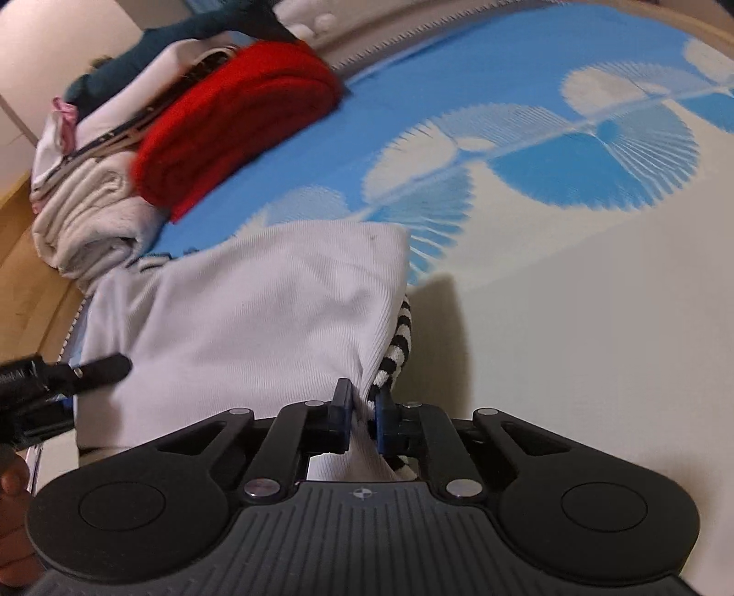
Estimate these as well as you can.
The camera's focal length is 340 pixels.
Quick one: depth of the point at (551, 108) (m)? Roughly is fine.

0.34

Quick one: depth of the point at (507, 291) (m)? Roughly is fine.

0.24

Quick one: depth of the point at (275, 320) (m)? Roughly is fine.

0.17

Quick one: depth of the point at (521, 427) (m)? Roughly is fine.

0.08

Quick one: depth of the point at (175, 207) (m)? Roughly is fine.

0.83

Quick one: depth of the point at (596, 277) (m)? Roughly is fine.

0.21

